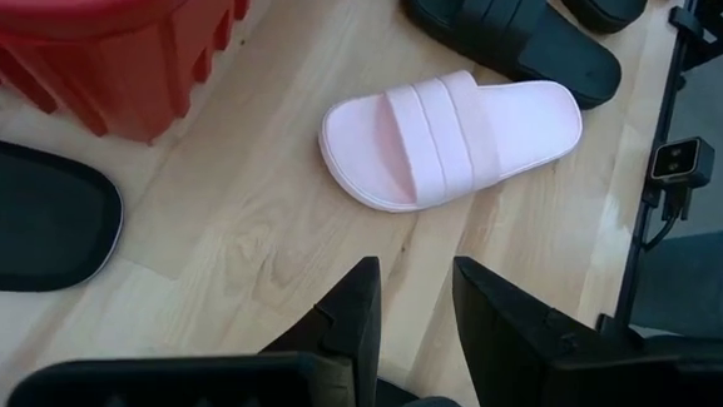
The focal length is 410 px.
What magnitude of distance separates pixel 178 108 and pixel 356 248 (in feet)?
0.532

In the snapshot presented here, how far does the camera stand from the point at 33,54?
17.2 cm

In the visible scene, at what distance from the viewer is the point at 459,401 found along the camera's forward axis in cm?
32.5

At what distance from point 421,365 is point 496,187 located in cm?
17.0

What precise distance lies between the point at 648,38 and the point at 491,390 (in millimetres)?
559

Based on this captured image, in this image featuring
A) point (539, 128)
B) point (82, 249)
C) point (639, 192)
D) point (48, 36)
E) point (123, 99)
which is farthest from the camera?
point (639, 192)

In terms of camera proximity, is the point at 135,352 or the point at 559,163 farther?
the point at 559,163

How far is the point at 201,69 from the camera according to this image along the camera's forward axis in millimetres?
290

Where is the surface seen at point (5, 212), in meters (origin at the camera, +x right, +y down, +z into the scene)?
(-0.213, 0.005, 0.251)

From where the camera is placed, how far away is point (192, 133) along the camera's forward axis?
302 millimetres

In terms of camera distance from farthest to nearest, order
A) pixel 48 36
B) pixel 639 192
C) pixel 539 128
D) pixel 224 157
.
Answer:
pixel 639 192
pixel 539 128
pixel 224 157
pixel 48 36

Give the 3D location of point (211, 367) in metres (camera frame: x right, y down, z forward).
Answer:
(-0.013, 0.014, 0.036)

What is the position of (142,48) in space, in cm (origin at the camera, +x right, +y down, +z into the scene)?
(-10.0, -7.1, 18.8)

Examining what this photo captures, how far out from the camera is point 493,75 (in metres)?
0.387

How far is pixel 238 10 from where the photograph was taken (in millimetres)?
312

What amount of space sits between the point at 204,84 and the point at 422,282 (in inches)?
9.08

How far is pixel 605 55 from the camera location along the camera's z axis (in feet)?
1.328

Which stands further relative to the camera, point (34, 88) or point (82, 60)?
point (34, 88)

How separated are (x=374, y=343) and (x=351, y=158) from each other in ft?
0.772

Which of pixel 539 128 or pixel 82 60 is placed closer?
pixel 82 60

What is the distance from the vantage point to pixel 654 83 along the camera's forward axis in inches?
18.07

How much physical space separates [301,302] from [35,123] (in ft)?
0.703

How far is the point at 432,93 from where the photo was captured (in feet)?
0.992
